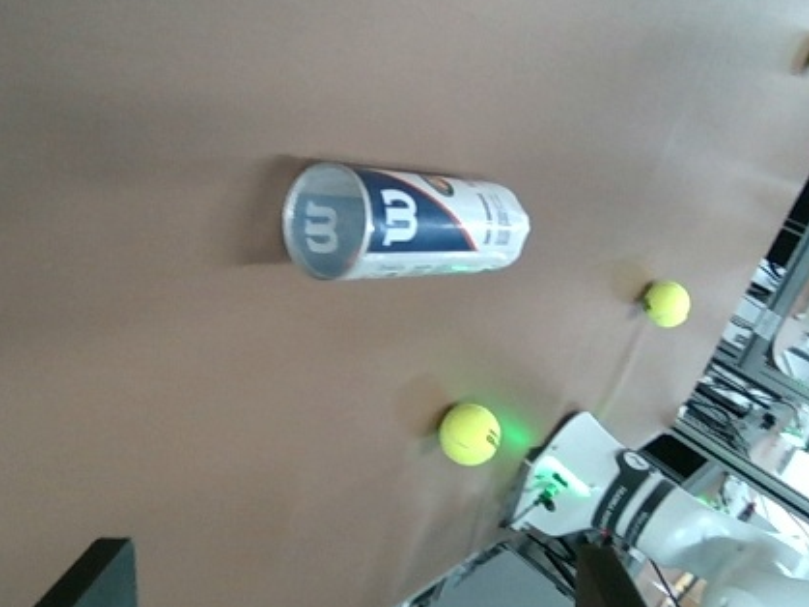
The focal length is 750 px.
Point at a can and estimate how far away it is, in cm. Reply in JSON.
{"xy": [356, 223], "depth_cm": 48.4}
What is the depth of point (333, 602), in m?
0.866
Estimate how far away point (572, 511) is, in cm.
112.3
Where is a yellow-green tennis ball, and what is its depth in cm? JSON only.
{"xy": [468, 426], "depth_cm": 80.7}
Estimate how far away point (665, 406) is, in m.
1.596
